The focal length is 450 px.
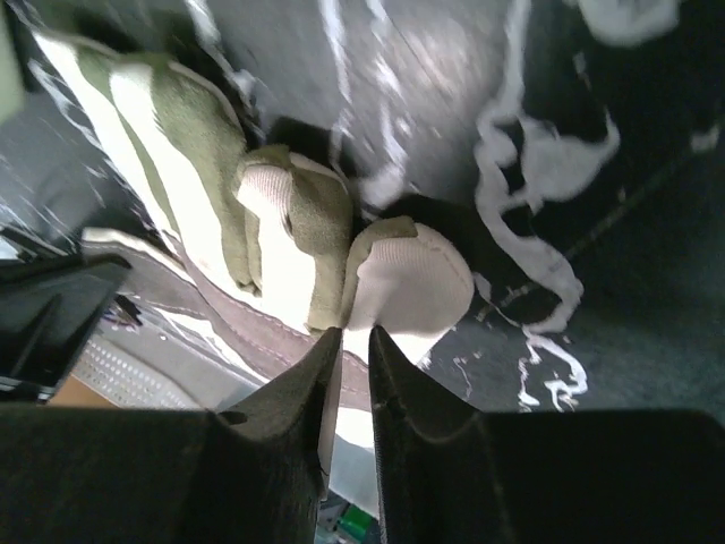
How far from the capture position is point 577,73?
6.5cm

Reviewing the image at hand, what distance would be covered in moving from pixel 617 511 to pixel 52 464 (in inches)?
1.51

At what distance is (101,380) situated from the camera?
0.858 metres

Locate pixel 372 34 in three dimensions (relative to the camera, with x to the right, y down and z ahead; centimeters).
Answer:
(0.2, -4.3, 7.8)

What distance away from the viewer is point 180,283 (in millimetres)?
230

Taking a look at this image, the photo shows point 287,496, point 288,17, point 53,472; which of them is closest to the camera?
point 53,472

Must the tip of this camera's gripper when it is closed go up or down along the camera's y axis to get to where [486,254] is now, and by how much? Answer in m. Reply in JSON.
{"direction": "up", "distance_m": 0.025}

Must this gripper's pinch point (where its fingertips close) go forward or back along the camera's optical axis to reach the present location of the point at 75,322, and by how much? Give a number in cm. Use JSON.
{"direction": "forward", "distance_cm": 9.6}

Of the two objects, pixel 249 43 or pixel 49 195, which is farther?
pixel 49 195

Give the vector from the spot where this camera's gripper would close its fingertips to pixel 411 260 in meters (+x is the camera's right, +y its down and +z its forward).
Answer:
(0.015, -0.024, -0.038)

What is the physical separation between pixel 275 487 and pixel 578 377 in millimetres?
103

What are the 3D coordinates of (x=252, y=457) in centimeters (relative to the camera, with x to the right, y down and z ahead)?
(-1.0, 1.7, 4.1)

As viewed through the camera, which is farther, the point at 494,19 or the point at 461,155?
the point at 461,155

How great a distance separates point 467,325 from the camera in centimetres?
13.6

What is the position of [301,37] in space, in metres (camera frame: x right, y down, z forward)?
(-0.012, -0.047, 0.087)

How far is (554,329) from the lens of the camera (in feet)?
0.376

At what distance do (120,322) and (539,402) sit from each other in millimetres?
487

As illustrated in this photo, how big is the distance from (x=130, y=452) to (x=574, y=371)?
4.76 inches

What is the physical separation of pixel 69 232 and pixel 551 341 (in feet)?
1.170

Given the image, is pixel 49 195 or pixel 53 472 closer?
pixel 53 472

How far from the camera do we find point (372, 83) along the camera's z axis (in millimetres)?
86

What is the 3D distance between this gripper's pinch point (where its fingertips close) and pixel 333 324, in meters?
0.010

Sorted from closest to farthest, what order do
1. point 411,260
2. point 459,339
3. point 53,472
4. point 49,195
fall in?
point 53,472
point 411,260
point 459,339
point 49,195

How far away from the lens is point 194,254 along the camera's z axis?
0.566 feet

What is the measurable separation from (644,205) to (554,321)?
0.043 meters

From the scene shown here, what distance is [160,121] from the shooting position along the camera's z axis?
0.376 ft

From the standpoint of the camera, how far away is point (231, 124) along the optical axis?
0.375 ft
